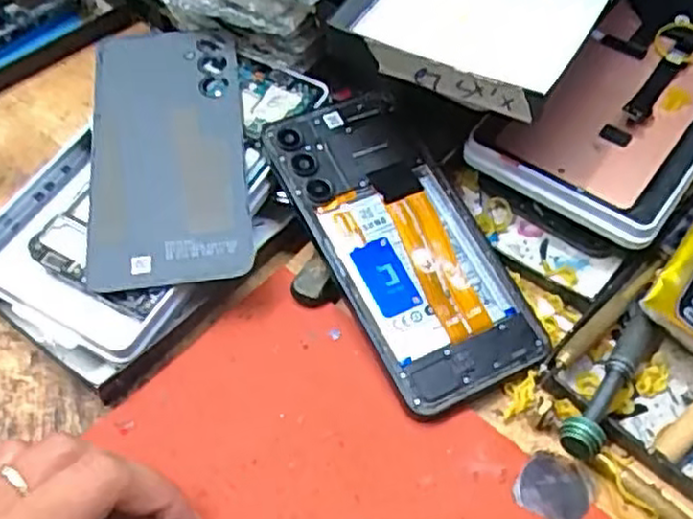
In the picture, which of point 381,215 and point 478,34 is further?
point 478,34

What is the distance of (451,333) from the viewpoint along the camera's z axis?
0.34 meters

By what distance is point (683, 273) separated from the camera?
34.1 cm

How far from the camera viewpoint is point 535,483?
1.009 feet

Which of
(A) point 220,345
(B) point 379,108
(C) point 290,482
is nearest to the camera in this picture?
(C) point 290,482

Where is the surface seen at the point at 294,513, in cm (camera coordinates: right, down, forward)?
(-2.1, 10.4, 30.1)

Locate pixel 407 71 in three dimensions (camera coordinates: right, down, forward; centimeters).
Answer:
(2.6, -8.1, 31.9)

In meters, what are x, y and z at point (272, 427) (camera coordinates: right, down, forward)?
(-0.032, 0.073, 0.322)

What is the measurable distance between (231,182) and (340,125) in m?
0.07

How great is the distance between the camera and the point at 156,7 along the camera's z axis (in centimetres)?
46.7

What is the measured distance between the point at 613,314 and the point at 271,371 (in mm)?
161

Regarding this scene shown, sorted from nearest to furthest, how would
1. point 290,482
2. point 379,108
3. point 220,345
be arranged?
point 290,482 → point 220,345 → point 379,108

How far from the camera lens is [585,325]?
338 millimetres

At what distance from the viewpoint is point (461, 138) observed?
1.253 ft

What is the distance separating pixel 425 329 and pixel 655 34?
20.9 cm

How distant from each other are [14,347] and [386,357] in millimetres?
176

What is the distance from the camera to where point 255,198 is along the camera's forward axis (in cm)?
37.5

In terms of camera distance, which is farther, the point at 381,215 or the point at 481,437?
the point at 381,215

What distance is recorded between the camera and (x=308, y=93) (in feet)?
1.31

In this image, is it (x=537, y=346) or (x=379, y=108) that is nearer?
(x=537, y=346)

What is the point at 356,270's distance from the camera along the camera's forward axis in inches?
13.55

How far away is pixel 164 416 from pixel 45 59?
0.835 ft

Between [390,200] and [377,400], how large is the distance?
0.326 feet
